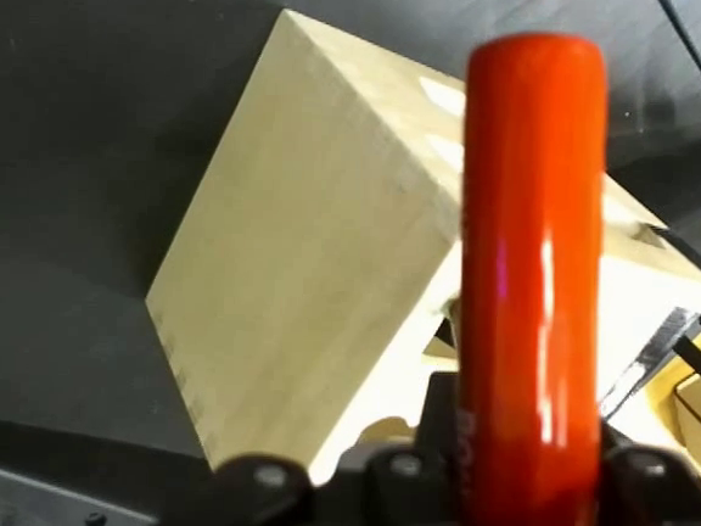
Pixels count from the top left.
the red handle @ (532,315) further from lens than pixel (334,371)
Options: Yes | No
No
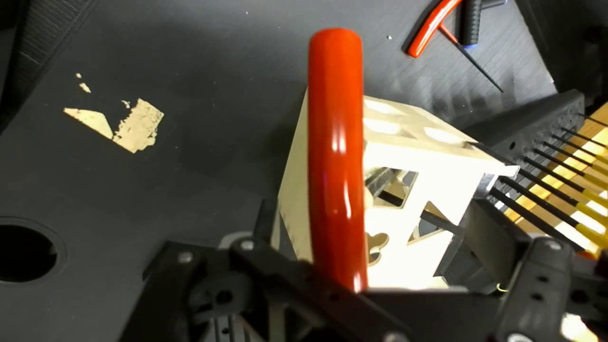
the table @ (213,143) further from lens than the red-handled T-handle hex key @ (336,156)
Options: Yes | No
Yes
